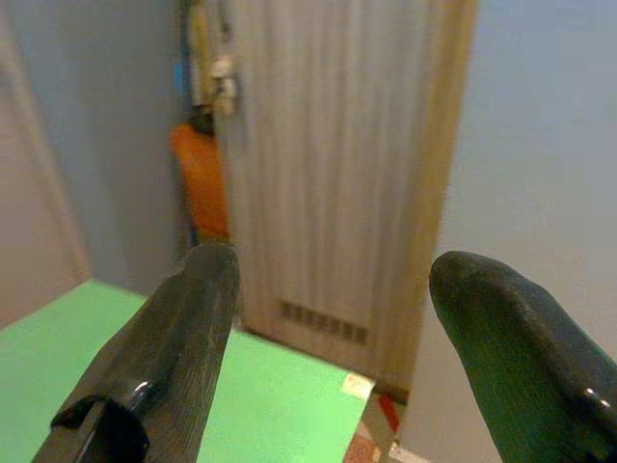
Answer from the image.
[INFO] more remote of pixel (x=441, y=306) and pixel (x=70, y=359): Pixel (x=70, y=359).
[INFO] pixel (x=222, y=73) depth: 80 cm.
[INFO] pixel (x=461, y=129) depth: 52 cm.
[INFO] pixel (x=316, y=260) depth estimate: 92 cm.
